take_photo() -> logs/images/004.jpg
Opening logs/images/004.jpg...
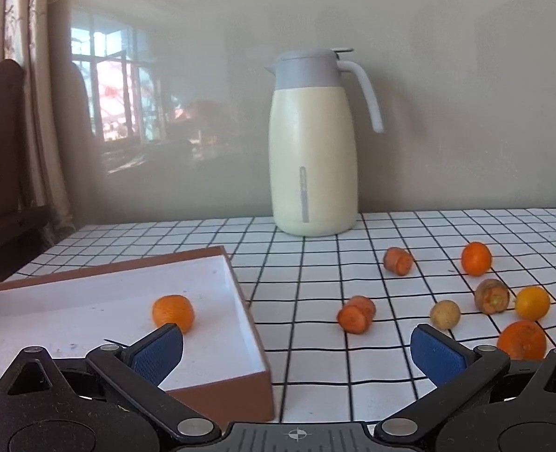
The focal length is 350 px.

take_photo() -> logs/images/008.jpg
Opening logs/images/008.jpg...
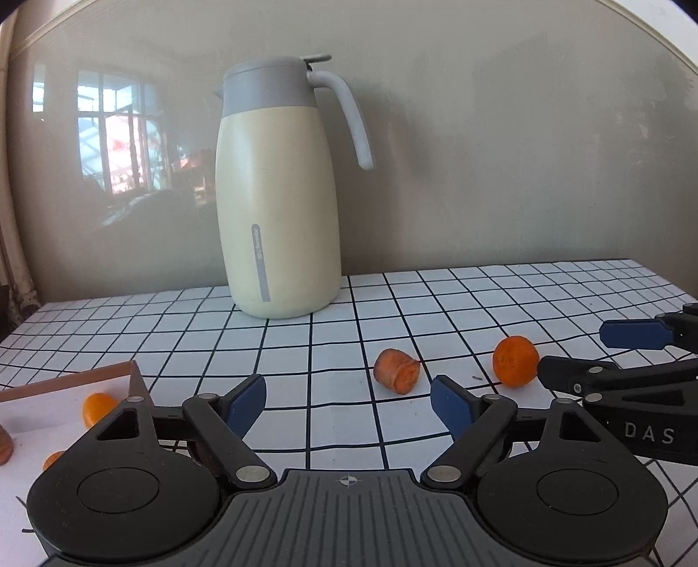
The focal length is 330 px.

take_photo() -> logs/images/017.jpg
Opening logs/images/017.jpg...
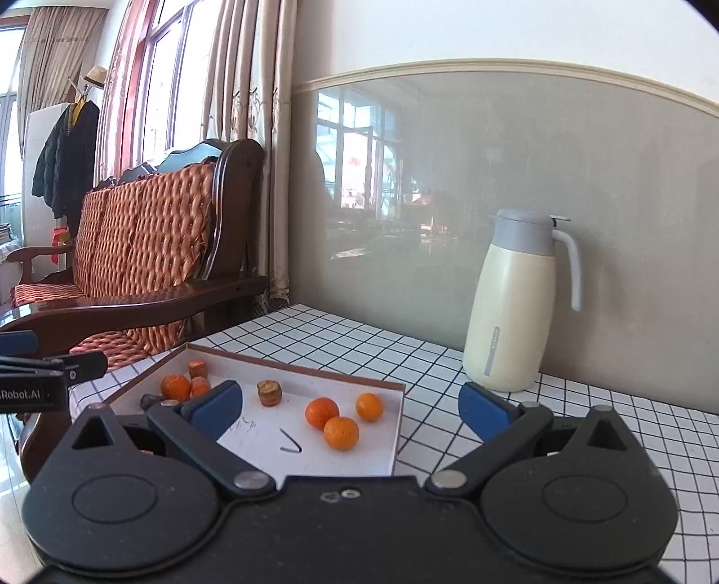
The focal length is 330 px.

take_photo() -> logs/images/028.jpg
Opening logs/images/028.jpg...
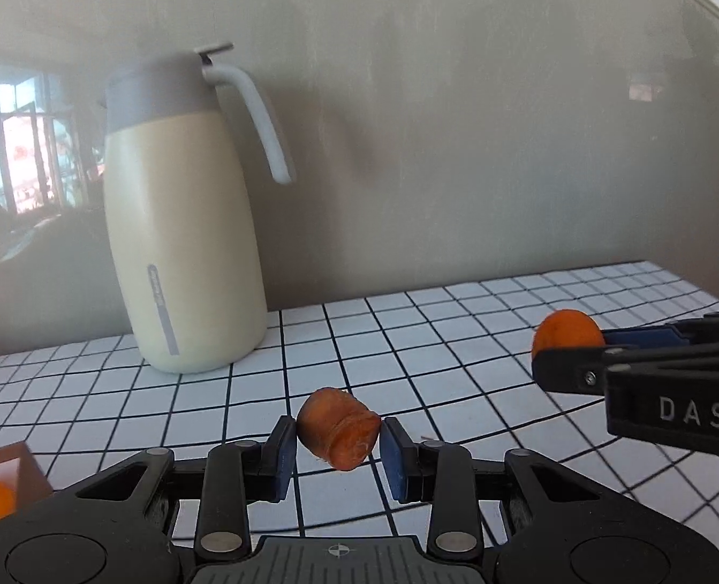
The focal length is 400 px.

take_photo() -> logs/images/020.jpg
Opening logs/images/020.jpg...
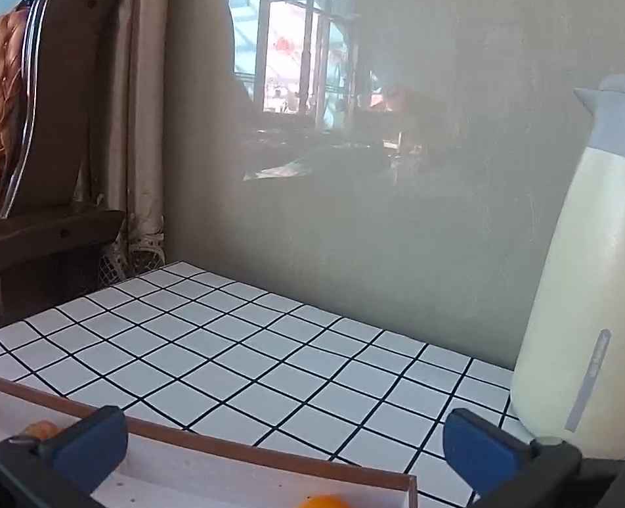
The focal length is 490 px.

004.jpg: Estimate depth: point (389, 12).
51.9 centimeters

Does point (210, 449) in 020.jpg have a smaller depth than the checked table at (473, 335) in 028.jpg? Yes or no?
Yes

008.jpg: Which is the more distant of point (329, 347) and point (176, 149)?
Point (176, 149)

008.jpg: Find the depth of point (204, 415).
8.3 centimeters

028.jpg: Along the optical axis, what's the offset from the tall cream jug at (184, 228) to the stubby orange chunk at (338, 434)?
-15.4 centimeters

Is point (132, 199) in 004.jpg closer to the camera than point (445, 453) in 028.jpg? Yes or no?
No

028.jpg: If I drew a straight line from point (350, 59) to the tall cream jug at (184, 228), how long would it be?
26.6 centimeters

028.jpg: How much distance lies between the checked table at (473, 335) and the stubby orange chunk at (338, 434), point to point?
25.6 centimeters

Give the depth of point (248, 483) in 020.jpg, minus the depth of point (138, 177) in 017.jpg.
-79.9 centimeters

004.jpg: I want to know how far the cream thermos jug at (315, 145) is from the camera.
47.4 centimeters

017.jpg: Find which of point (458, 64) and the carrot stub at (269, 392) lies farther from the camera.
Point (458, 64)

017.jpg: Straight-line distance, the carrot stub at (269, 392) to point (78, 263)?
175.4 centimeters

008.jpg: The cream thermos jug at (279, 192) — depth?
29.2 centimeters

